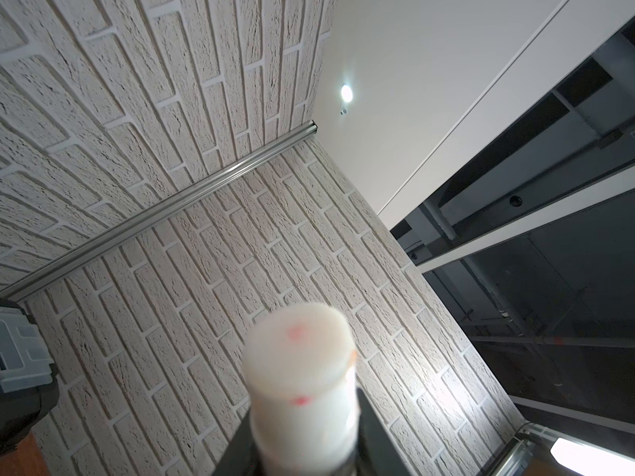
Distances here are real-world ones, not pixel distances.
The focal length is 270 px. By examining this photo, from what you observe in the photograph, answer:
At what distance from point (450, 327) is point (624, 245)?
192.8 centimetres

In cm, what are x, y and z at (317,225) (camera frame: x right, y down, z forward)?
(-0.1, -3.2, 76.2)

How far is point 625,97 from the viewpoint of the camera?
4.335 feet

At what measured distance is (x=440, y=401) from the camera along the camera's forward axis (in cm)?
67.5

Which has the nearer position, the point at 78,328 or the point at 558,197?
the point at 78,328

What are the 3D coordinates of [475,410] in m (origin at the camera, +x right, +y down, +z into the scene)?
(0.406, 0.417, 0.684)

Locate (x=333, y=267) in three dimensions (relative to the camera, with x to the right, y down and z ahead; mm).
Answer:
(44, 77, 731)

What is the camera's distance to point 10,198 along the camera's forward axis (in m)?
0.448

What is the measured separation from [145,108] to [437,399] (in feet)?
2.889

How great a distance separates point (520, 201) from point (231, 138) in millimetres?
2319

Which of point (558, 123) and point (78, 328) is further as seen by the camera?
point (558, 123)

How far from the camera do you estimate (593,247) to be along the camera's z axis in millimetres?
1921

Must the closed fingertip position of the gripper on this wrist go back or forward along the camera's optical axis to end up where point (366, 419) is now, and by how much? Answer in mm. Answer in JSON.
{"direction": "back", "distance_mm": 20}

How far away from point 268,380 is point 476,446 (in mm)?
859

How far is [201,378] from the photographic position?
607mm

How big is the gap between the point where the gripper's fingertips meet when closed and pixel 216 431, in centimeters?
64.1

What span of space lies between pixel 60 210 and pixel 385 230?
763 millimetres

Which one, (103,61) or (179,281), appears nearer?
(103,61)

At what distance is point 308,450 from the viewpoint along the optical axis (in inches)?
2.51

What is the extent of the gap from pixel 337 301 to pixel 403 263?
0.725 ft

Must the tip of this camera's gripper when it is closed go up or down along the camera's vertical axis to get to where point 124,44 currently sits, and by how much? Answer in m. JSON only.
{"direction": "up", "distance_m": 0.314}

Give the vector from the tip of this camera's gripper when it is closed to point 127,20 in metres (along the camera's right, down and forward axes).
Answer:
(-0.257, -0.331, 0.272)

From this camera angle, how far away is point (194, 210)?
0.724 metres

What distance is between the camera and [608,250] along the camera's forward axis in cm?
185.0

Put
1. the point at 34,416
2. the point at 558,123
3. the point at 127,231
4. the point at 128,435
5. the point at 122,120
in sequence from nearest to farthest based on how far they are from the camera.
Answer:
the point at 34,416 → the point at 122,120 → the point at 128,435 → the point at 127,231 → the point at 558,123

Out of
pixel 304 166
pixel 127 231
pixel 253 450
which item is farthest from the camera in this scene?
pixel 304 166

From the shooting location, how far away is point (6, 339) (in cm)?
36.7
